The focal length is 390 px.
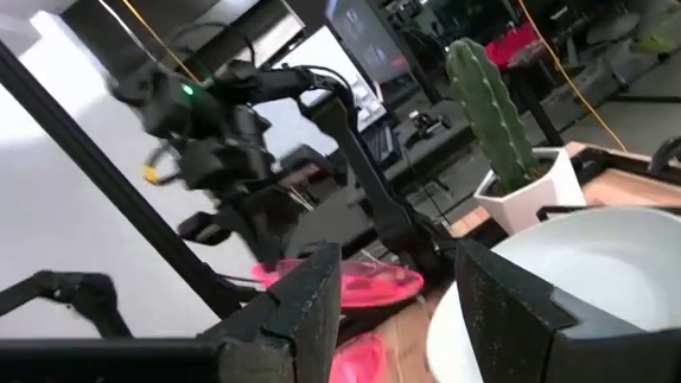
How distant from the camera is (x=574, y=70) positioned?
3.070m

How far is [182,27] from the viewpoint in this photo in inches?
129.60

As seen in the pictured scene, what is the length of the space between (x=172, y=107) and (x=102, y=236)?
2776 millimetres

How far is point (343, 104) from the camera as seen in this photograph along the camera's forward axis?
2.255 feet

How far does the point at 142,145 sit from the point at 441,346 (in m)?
3.659

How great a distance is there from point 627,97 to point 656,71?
0.339 m

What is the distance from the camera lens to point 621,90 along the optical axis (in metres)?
2.877

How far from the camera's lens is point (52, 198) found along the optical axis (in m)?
2.608

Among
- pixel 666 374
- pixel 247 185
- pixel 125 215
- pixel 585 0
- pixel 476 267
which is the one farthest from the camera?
pixel 585 0

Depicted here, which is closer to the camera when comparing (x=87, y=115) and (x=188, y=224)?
(x=188, y=224)

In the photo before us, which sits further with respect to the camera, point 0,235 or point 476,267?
point 0,235

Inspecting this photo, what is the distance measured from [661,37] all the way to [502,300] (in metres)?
3.879

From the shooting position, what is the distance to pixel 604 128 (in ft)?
8.443

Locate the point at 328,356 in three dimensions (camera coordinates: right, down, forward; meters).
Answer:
(-0.003, 0.036, 0.084)

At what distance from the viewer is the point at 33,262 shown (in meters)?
2.467

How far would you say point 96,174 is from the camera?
0.663 meters

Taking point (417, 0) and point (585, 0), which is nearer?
point (585, 0)

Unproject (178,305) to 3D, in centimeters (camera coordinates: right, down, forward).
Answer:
(-123.3, 87.1, 299.8)

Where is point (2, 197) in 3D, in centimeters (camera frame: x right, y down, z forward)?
(-206.0, 3.7, 245.3)

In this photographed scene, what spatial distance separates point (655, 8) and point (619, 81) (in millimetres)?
528

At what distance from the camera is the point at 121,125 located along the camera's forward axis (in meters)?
3.371

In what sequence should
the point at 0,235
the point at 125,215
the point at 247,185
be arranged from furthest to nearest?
the point at 0,235, the point at 125,215, the point at 247,185

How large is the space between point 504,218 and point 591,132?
2664 mm
